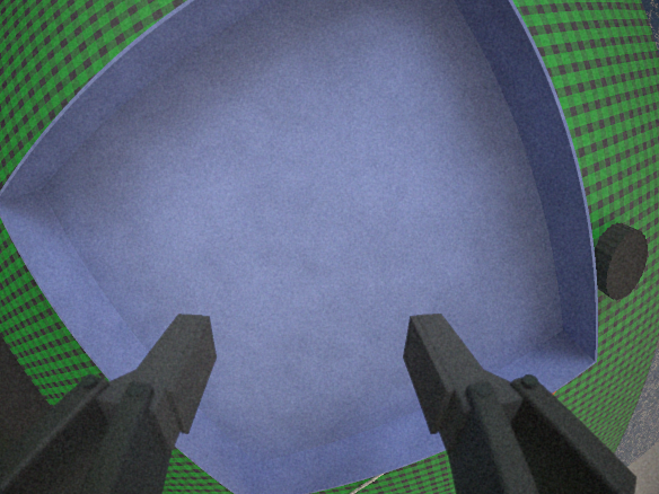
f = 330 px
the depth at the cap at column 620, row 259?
about 16.8 cm

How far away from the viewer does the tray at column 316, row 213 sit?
about 16.9 cm

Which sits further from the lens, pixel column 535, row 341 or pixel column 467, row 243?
pixel column 535, row 341

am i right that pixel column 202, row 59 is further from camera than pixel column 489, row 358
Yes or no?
no

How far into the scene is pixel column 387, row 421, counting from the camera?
about 22.2 cm

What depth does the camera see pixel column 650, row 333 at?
about 22.2 cm

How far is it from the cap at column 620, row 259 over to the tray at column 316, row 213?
about 21.6 cm

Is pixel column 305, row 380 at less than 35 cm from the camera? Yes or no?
yes

